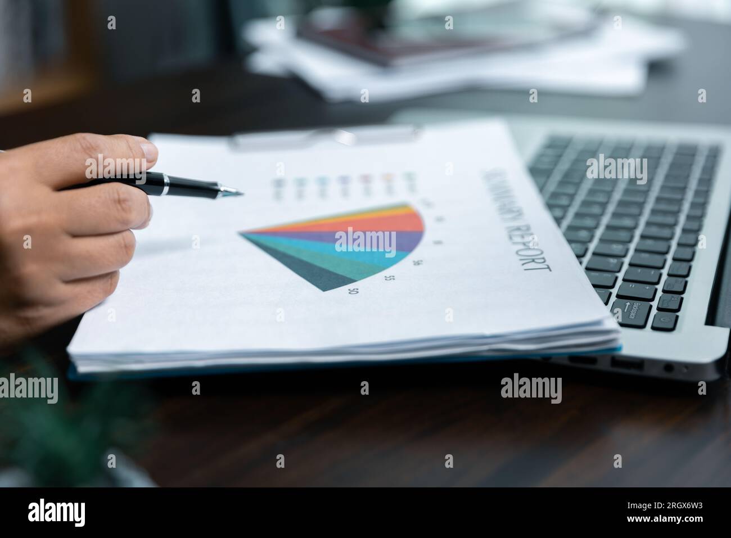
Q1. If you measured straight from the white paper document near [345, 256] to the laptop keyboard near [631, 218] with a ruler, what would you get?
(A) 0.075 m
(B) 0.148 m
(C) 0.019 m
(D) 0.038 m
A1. B

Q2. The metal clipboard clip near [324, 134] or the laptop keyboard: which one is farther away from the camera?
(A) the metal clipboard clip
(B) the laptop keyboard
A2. A

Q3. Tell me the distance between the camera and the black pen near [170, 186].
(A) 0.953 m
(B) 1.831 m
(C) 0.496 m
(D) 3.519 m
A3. C

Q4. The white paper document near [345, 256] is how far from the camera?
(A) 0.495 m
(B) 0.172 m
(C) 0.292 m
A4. A

